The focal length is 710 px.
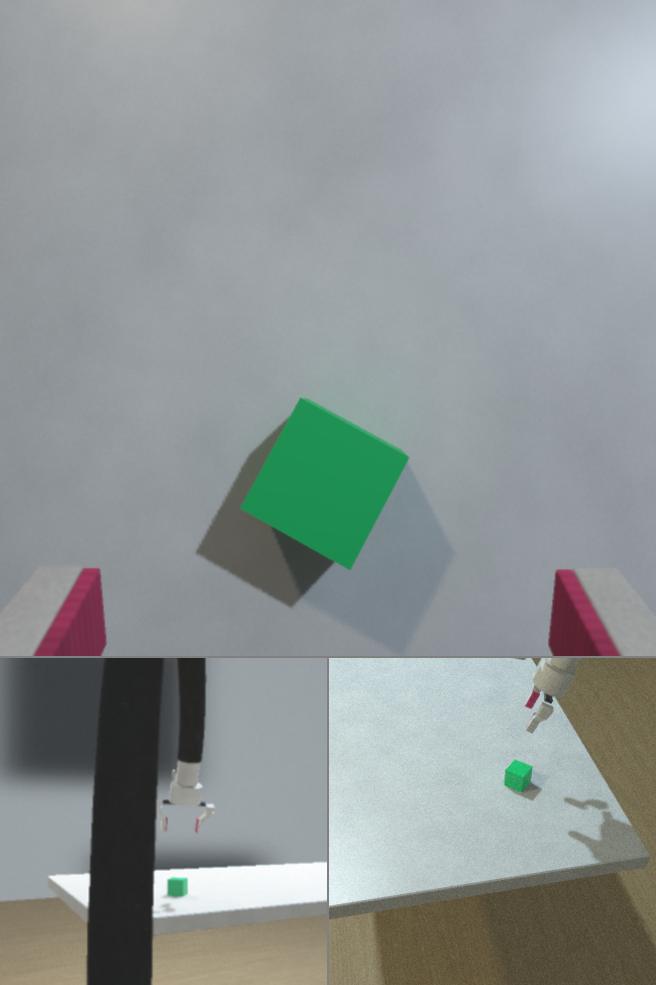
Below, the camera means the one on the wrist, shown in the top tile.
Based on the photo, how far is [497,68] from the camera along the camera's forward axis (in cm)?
24.0

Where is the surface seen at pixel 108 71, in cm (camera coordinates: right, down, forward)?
(-7.5, -8.8, 24.5)

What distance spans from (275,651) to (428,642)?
47 millimetres

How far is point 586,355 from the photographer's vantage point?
0.23m

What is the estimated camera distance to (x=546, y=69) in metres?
0.24

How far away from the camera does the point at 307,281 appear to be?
235mm

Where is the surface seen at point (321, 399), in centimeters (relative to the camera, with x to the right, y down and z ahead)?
(-0.2, 2.3, 23.0)

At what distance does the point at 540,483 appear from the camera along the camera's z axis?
225 millimetres

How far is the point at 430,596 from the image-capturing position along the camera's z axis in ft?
0.73

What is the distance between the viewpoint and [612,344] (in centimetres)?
22.9

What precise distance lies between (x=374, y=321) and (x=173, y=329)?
66 millimetres

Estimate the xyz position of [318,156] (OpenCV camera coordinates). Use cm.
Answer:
(-0.3, -5.7, 23.9)

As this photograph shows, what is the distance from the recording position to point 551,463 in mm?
226

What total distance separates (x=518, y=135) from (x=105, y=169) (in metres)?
0.14

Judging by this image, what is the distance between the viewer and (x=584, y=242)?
233 millimetres
